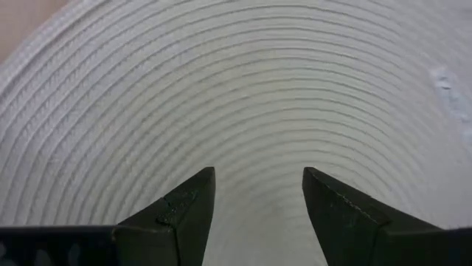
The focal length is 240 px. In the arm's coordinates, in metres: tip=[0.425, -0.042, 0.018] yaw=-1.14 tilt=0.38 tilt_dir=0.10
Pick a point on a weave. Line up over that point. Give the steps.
Weave: at (257, 111)
Where the gripper would land: (252, 171)
Offset right in the picture ≈ 0.003 m
Offset up in the picture ≈ 0.032 m
Picture right, in the arm's axes = (cos(yaw), sin(yaw)) = (cos(-1.14), sin(-1.14)) = (0.418, -0.909)
Picture up, in the arm's axes = (-sin(yaw), cos(yaw)) = (0.909, 0.418)
Move = offset right × picture right + offset up × picture up = 0.003 × (0.418, -0.909) + 0.032 × (0.909, 0.418) = (0.030, 0.011) m
New position = tip + move = (0.425, -0.042) + (0.030, 0.011) = (0.455, -0.031) m
Length of the move = √(0.030² + 0.011²) = 0.032 m
Lined up before the move (within 0.02 m)? 0.032 ≥ 0.02, so no
